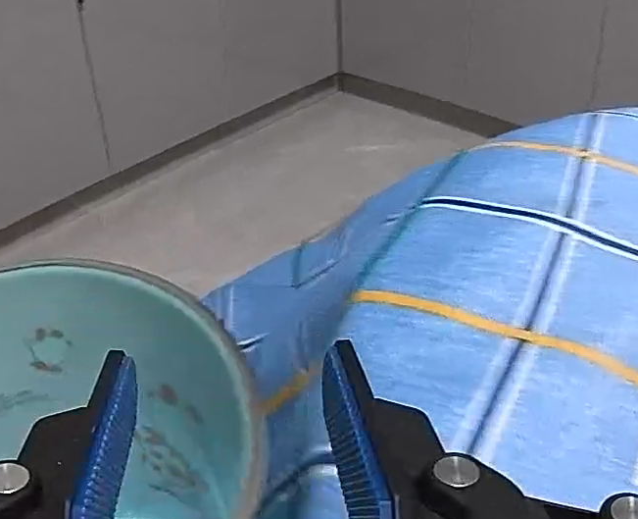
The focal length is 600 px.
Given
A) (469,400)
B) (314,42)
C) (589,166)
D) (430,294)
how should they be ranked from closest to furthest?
(469,400)
(430,294)
(589,166)
(314,42)

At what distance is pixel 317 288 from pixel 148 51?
114.1cm

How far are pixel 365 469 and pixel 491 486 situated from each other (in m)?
0.02

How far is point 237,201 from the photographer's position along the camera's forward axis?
56.51 inches

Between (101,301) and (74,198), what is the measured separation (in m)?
1.16

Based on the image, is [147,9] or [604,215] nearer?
[604,215]

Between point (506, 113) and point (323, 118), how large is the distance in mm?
542

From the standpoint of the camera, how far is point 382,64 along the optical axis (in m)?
1.75

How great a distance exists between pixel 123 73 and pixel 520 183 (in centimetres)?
117.8

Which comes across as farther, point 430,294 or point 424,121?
point 424,121

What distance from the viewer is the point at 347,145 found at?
1643 mm

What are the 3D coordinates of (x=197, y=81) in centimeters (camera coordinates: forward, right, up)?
(146.4, -30.1, 44.8)

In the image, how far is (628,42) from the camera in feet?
4.01

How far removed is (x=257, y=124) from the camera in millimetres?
1730

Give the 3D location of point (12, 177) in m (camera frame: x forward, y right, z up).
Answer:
(1.177, -0.656, 0.172)

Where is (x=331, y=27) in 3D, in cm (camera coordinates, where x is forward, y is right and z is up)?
(176.3, 5.3, 70.2)

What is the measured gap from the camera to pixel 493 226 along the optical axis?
286 millimetres

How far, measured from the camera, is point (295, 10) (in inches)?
63.38

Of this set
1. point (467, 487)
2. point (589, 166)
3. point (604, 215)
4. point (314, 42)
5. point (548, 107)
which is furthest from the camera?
point (314, 42)

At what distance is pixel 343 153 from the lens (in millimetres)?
1612

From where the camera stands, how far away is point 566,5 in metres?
1.28

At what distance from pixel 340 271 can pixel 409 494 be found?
0.813 feet

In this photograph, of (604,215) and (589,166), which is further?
(589,166)
